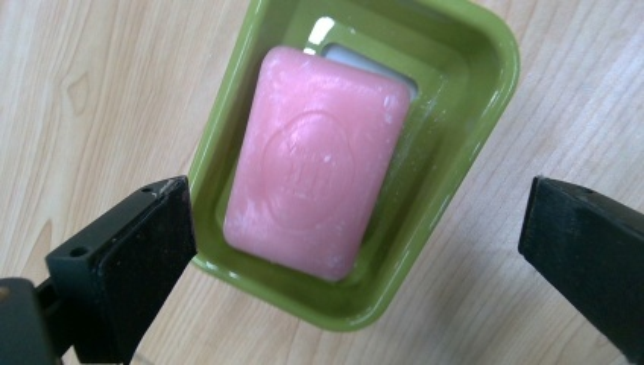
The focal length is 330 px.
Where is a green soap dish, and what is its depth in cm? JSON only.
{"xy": [441, 41], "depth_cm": 11.9}
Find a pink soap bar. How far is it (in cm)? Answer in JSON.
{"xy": [330, 108], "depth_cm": 10.7}
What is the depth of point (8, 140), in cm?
16.5
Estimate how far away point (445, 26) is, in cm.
10.7
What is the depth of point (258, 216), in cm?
11.9
